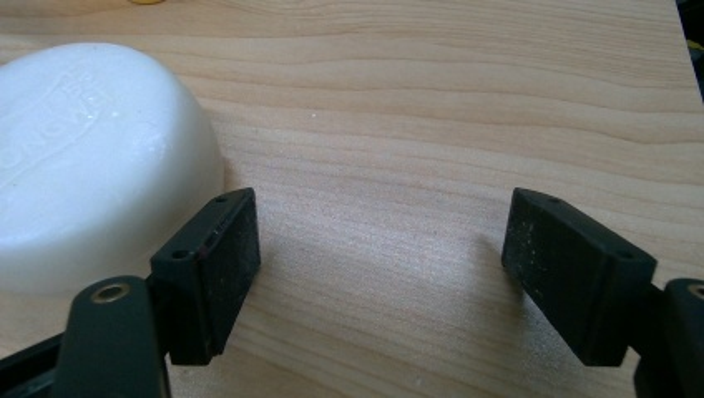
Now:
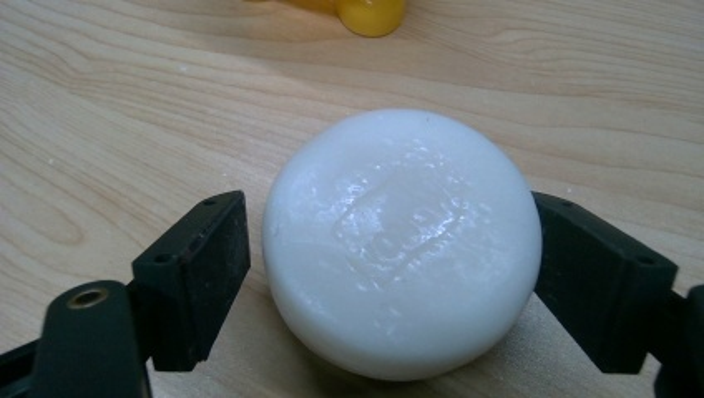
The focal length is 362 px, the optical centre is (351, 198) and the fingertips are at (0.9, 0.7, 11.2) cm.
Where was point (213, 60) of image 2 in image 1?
out of view
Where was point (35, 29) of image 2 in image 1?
out of view
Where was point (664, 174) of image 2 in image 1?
[404, 91]
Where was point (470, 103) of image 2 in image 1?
[235, 52]
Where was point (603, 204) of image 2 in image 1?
[343, 123]
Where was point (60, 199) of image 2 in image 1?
out of view
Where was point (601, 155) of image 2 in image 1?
[350, 81]
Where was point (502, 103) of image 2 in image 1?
[265, 48]
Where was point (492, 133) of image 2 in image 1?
[250, 75]
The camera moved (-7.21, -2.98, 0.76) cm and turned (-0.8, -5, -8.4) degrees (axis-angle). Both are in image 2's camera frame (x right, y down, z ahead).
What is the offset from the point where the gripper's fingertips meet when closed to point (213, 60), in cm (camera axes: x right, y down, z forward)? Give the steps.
In image 1: out of view, so can't triangulate
Estimated depth ≈ 15.5 cm
Right of the camera = (x - centre x) · depth / focal length = (213 - 351) · 15.5 / 362 = -5.9 cm
Down from the camera = (y - centre y) · depth / focal length = (60 - 198) · 15.5 / 362 = -5.9 cm
From the fingertips = (right, down, depth) - fingertips = (-5.9, -5.9, 15.5) - (0.9, 0.7, 11.2) = (-6.8, -6.6, 4.3) cm
Would closing now pinch that exact spot? no
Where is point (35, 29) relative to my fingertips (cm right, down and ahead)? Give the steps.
In image 1: out of view, so can't triangulate
Estimated depth ≈ 16.7 cm
Right of the camera ≈ -14.7 cm
Down from the camera ≈ -7.9 cm
From the fingertips = (right, down, depth) - fingertips = (-14.7, -7.9, 16.7) - (0.9, 0.7, 11.2) = (-15.6, -8.6, 5.5) cm
Would closing now pinch that exact spot? no
